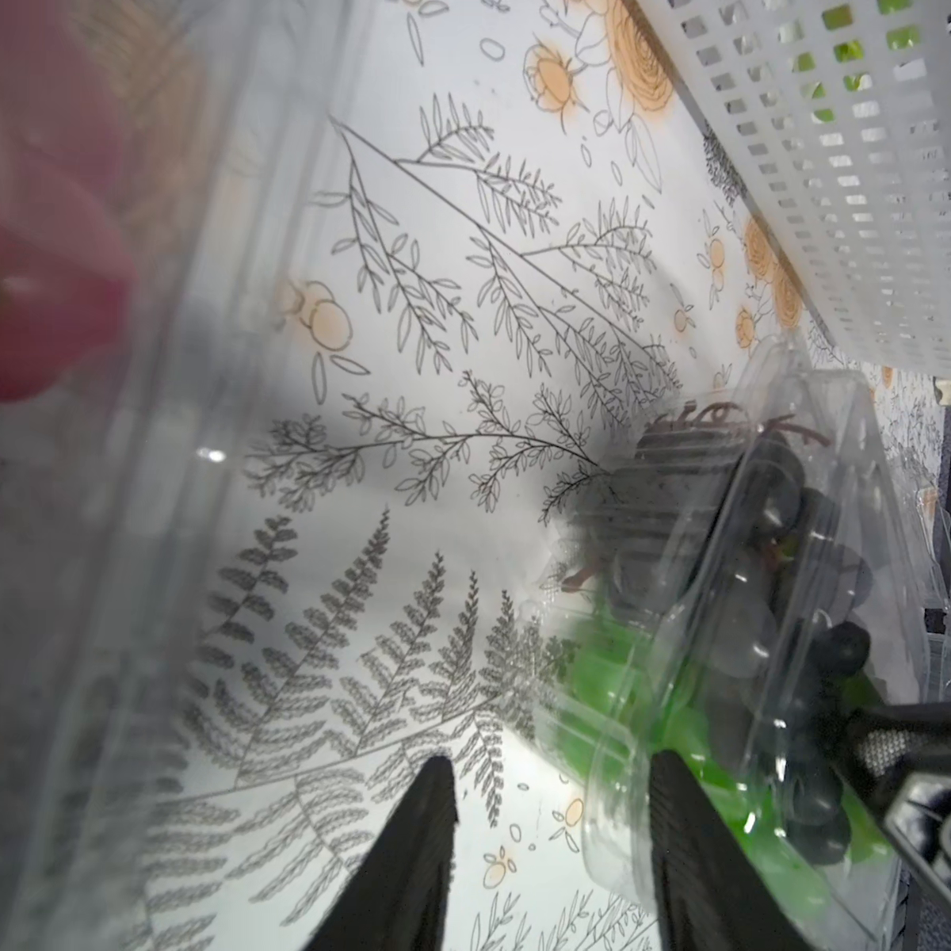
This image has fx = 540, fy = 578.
How far forward, along the gripper's axis, is the white perforated basket near (x=893, y=113) from the tips of the jaws, in mm? A rough figure will do.
Answer:
Roughly 128 mm.
Lateral offset, tool tip to the white perforated basket near (x=893, y=113), in mm? A rough figure will do.
Answer:
Right: 106 mm.
The white perforated basket near (x=893, y=113): does the gripper go up or down in its camera picture to point straight at it?
Answer:
Up.
